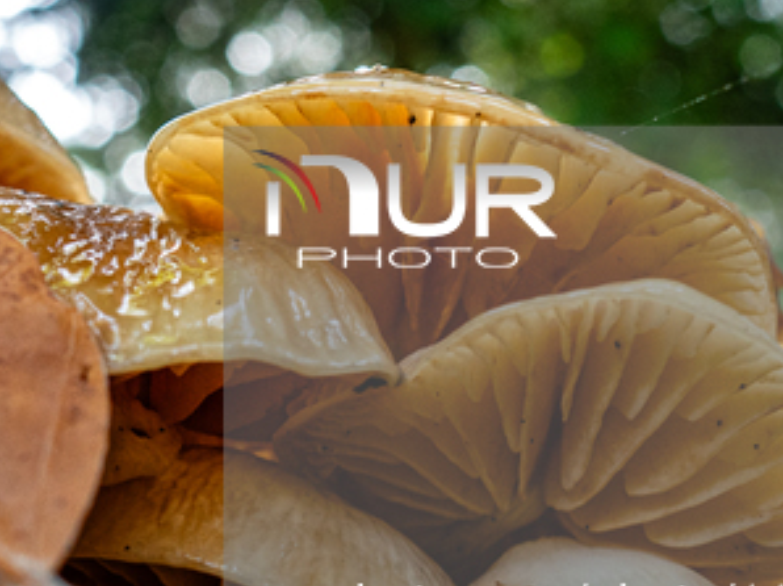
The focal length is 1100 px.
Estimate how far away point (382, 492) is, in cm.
14.9
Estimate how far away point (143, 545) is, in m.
0.12
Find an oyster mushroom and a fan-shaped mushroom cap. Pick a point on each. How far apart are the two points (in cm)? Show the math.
Oyster mushroom: at (432, 148), depth ≈ 14.4 cm
Fan-shaped mushroom cap: at (621, 448), depth ≈ 13.8 cm
Gap across the image ≈ 4.5 cm
Depth gap = 14.4 - 13.8 = 0.6 cm
Total distance = sqrt(gap across the image^2 + depth gap^2) = sqrt(4.5^2 + 0.6^2) = 4.5 cm
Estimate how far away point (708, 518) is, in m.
0.14
